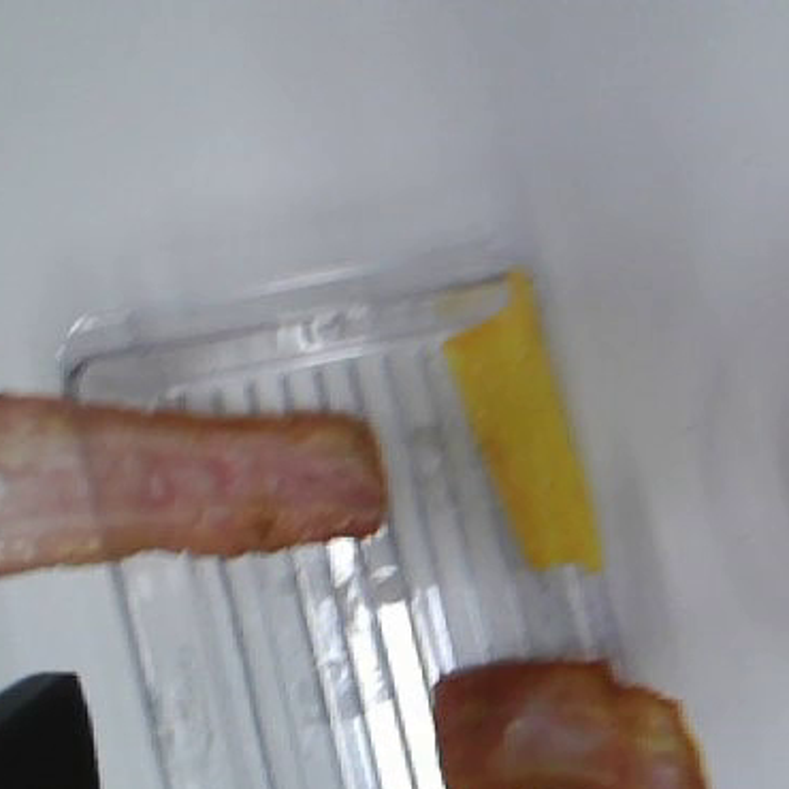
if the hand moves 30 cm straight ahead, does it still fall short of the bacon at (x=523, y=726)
no
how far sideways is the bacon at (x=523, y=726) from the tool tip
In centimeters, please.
0.6 to the right
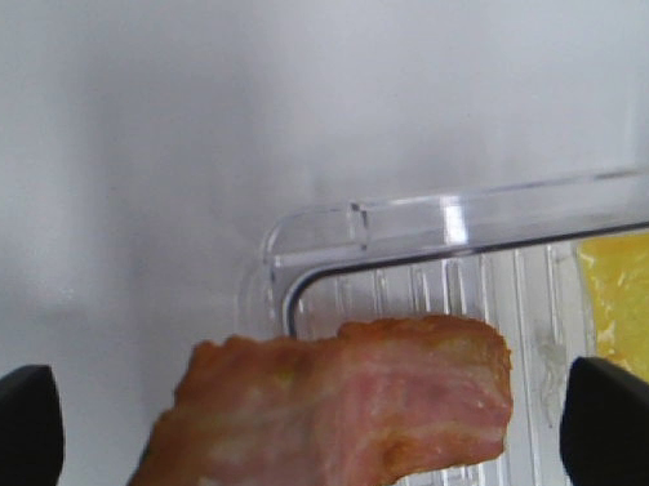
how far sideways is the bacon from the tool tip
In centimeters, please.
0.5 to the left
